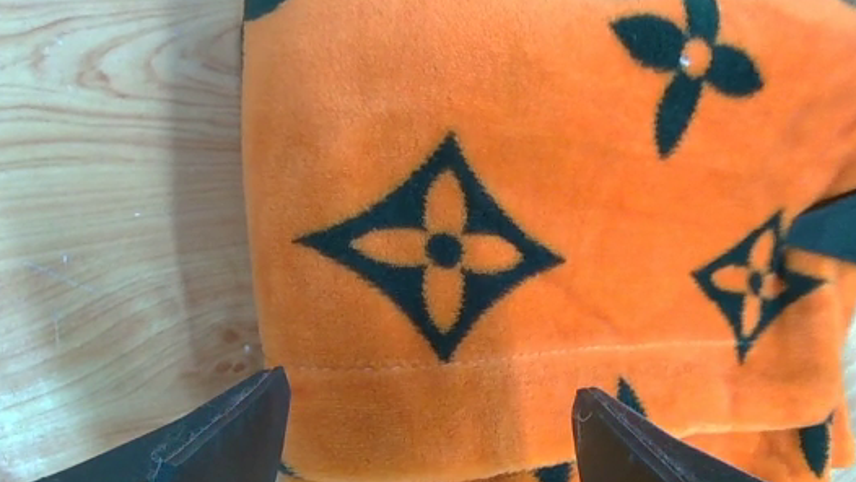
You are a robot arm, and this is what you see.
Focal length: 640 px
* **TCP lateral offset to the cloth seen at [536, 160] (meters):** right by 0.029
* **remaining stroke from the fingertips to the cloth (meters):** 0.066
